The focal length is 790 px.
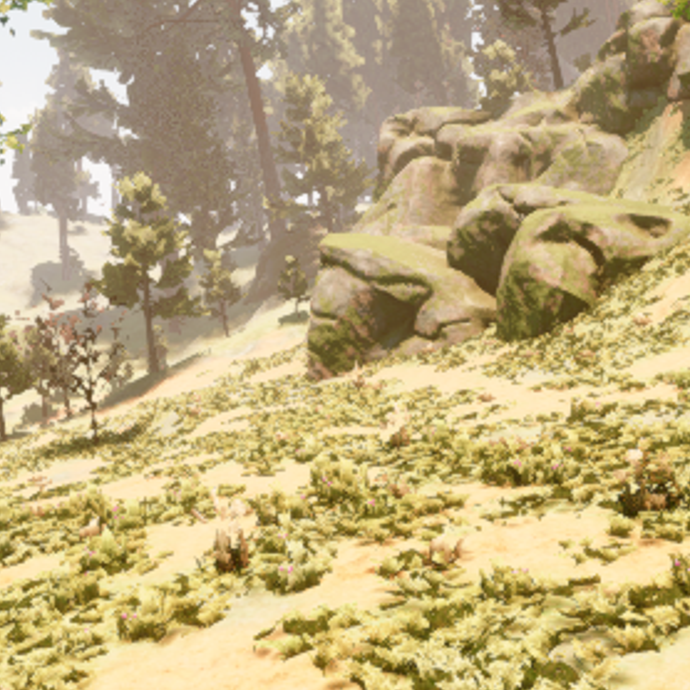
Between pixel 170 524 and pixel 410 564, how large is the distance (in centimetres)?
484

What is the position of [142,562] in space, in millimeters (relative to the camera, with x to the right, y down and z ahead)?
(-2468, 2532, 9868)

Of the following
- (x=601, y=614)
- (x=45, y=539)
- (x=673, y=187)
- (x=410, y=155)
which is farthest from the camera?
(x=410, y=155)

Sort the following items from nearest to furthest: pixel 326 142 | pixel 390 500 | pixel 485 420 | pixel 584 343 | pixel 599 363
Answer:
pixel 390 500 → pixel 485 420 → pixel 599 363 → pixel 584 343 → pixel 326 142

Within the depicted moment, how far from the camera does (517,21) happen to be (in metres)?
43.1

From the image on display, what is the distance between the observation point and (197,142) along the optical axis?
68.7 meters

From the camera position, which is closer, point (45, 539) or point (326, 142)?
point (45, 539)

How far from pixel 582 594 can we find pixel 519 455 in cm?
489

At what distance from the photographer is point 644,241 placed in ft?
78.4

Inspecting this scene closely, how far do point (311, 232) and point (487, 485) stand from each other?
62.2 m

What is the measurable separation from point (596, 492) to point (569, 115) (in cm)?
2976

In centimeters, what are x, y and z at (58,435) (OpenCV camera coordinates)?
(-1266, 377, 3492)

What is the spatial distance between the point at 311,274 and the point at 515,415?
187ft

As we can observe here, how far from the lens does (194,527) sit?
11.5 metres

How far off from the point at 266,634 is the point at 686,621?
327cm

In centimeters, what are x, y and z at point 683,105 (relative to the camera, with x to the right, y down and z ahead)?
(1285, -930, 3030)

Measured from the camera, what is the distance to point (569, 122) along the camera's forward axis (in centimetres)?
3532

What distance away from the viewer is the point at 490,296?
89.9 ft

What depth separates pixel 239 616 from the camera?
25.3 ft

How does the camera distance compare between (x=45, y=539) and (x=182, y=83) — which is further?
(x=182, y=83)

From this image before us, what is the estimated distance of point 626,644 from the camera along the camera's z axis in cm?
586

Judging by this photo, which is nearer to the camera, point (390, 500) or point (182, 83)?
point (390, 500)

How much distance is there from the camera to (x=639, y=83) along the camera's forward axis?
3210 centimetres
